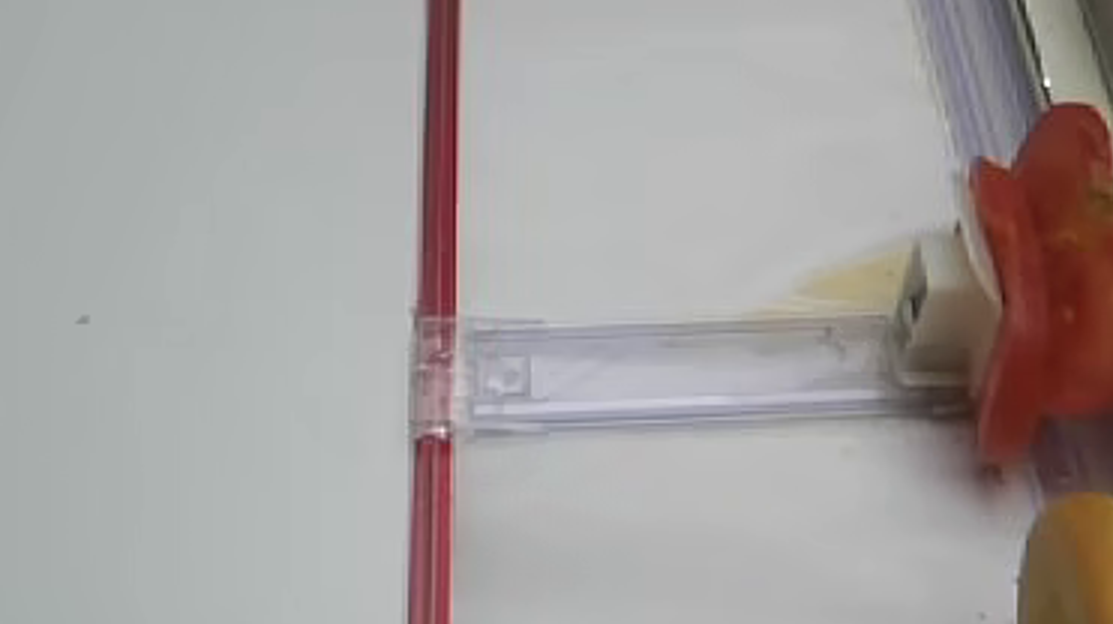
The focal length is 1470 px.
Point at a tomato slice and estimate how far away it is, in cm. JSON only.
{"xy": [1021, 352], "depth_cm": 35.0}
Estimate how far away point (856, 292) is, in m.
0.428
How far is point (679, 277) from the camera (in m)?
0.430
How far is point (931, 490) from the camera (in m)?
0.390
